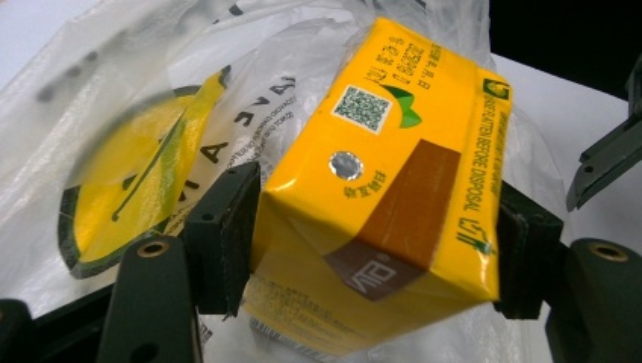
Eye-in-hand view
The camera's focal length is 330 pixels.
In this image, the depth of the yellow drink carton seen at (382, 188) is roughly 5.2 centimeters.
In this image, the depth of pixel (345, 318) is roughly 7.3 centimeters.
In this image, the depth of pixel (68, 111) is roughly 13.2 centimeters.
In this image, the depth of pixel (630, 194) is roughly 23.7 centimeters.
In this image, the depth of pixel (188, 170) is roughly 14.5 centimeters.
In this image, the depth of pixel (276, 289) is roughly 7.7 centimeters.
